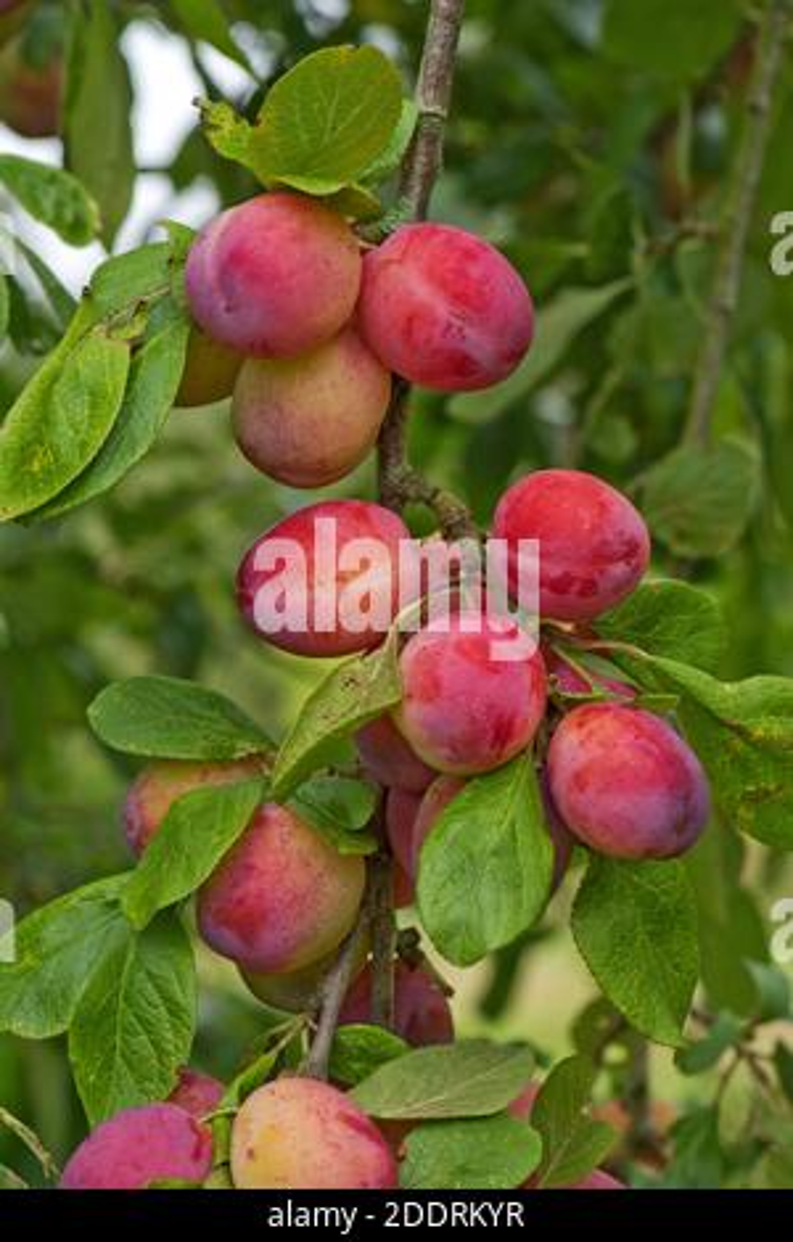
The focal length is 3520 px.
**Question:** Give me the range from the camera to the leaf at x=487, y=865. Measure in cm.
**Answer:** approximately 89.0 cm

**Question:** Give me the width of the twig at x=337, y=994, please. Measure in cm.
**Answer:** approximately 0.6 cm

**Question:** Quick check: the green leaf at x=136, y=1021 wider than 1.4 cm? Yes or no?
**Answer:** yes

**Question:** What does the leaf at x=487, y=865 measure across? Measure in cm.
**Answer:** approximately 3.4 cm

